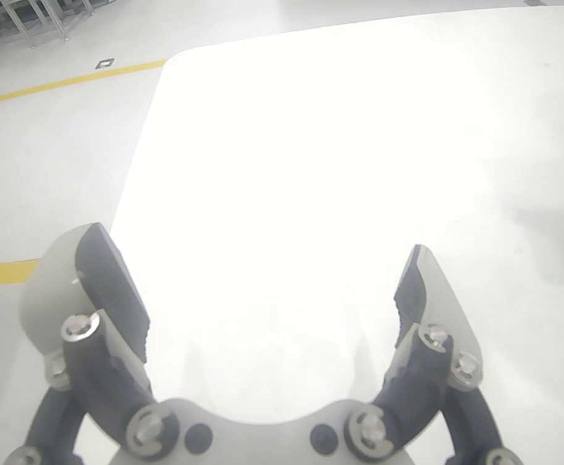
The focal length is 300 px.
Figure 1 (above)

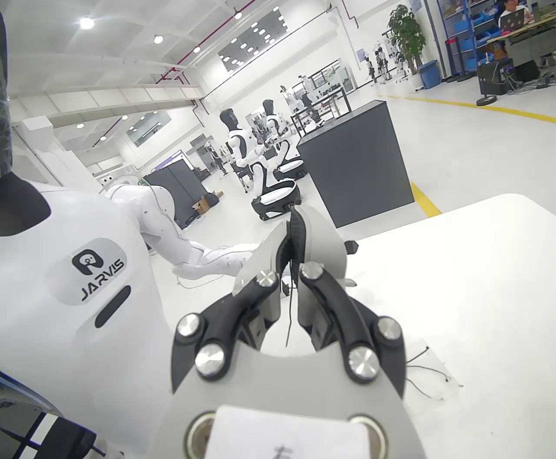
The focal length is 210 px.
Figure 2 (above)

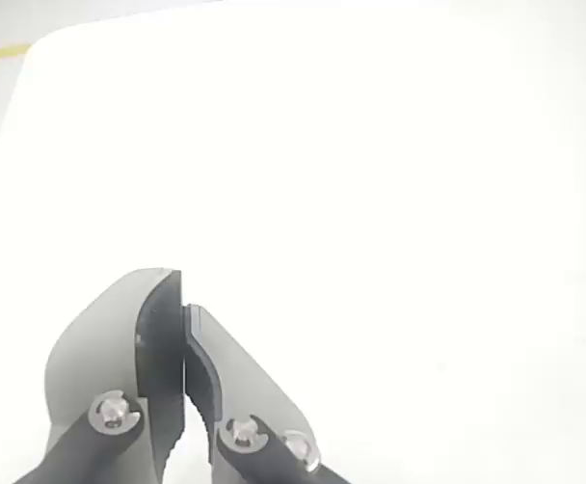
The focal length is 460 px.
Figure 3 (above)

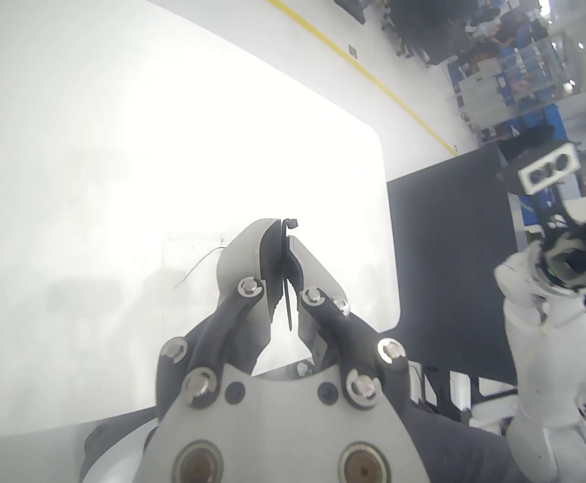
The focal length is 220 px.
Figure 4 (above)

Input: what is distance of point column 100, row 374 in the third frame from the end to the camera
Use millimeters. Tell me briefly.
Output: 261 mm or so.
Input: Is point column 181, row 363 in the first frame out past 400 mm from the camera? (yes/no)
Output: No
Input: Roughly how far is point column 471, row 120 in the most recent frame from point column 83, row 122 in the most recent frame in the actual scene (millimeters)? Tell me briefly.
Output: About 5953 mm apart.
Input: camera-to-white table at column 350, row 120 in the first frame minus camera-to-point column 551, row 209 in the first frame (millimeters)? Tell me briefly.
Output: My estimate is 88 mm.
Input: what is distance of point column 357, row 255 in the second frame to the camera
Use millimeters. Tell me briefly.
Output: The depth is 709 mm.
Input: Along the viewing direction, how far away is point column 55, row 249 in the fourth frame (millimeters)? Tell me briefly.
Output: About 221 mm from the camera.
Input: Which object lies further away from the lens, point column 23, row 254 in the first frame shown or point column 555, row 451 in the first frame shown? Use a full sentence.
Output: Point column 23, row 254 in the first frame shown lies farther out.
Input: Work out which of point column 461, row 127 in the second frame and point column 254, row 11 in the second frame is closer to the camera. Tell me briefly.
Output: It's point column 461, row 127 in the second frame.
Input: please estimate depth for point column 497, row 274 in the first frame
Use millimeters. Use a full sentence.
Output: Point column 497, row 274 in the first frame sits about 217 mm away.
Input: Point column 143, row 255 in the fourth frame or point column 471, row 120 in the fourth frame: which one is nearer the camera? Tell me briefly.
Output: Point column 143, row 255 in the fourth frame, I think.
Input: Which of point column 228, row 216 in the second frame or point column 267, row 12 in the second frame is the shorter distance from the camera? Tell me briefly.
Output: Point column 228, row 216 in the second frame, I think.
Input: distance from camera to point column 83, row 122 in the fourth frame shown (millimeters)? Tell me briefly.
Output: It's about 251 mm away.
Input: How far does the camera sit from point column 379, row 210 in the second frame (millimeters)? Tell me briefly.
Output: 2013 mm from the camera.
